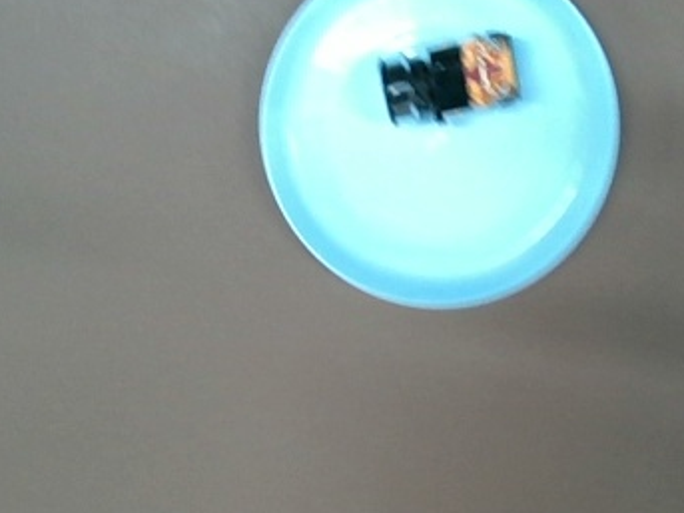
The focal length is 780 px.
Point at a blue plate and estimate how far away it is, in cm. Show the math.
Location: (431, 216)
Opposite edges: (260, 124), (619, 124)
Apparent size = 619 - 260 = 359 px
Actual size ≈ 18.6 cm
Depth = focal length × actual size / apparent size = 780 × 18.6 / 359 = 40.4 cm
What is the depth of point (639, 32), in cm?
39.6
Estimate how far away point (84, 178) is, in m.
0.440
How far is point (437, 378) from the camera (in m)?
0.458
